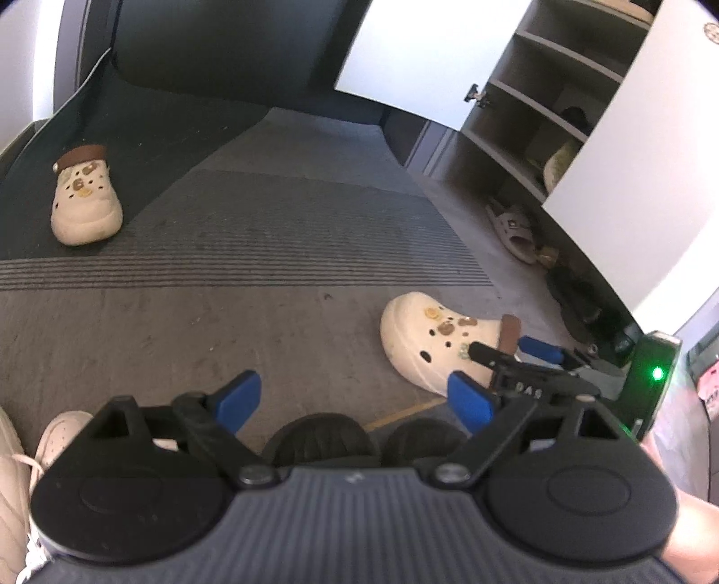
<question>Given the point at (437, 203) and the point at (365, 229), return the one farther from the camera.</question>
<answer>the point at (437, 203)</answer>
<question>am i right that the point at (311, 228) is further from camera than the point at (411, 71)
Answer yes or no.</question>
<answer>no</answer>
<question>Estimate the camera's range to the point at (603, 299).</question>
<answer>66.3 centimetres</answer>
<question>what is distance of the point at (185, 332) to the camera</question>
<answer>33.9 centimetres</answer>
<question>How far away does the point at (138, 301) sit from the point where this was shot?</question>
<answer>33.6 centimetres</answer>
